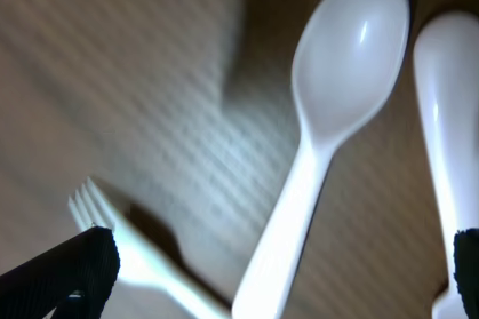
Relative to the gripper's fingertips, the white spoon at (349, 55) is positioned 23 millimetres to the right, 37 millimetres up and 47 millimetres forward.
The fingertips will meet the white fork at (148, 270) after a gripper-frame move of 59 millimetres to the left, 64 millimetres down and 49 millimetres forward.
